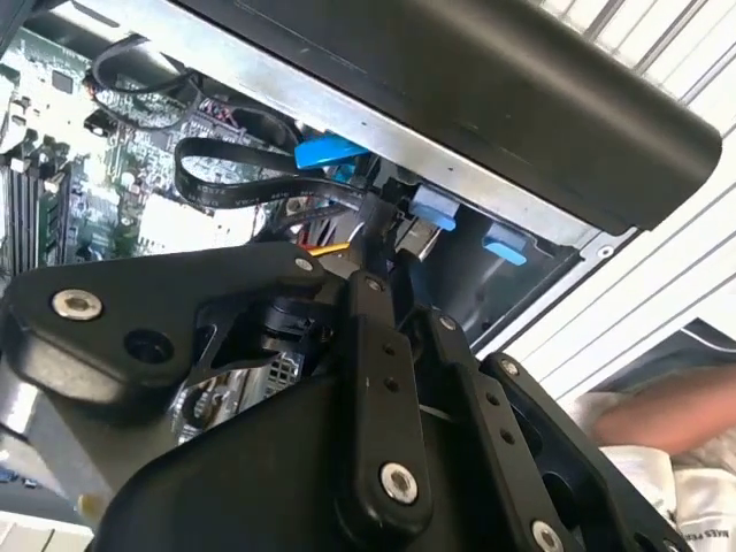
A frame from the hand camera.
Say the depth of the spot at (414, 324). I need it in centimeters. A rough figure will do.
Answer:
12 centimeters.
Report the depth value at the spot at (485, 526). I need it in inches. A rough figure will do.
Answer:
3 inches.
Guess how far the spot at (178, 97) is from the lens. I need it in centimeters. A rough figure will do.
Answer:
28 centimeters.
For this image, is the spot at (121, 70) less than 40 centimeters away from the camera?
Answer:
Yes.
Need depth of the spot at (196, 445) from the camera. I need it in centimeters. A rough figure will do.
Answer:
6 centimeters.
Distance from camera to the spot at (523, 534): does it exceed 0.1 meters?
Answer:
No.
